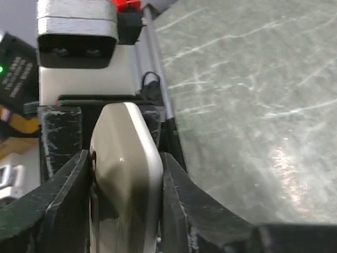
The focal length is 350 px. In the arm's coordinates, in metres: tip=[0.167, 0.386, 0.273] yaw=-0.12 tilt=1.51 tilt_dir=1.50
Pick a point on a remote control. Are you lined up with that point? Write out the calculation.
Remote control: pixel (124, 208)
Spot straight below the gripper: (126, 160)
Offset right in the image: about 0.012 m
Offset up in the image: about -0.028 m
Image right, in the arm's axes = (cos(yaw), sin(yaw)) = (cos(-0.12), sin(-0.12)) = (0.993, -0.120)
Image up, in the arm's axes = (-sin(yaw), cos(yaw)) = (0.120, 0.993)
Move = offset right * image right + offset up * image up = 0.012 * (0.993, -0.120) + (-0.028) * (0.120, 0.993) = (0.009, -0.029) m
Target = tip + move = (0.167, 0.386) + (0.009, -0.029) = (0.176, 0.357) m
Length of the move = sqrt(0.009^2 + (-0.029)^2) = 0.030 m
Lined up (within 0.02 m)? 0.030 >= 0.02, so no
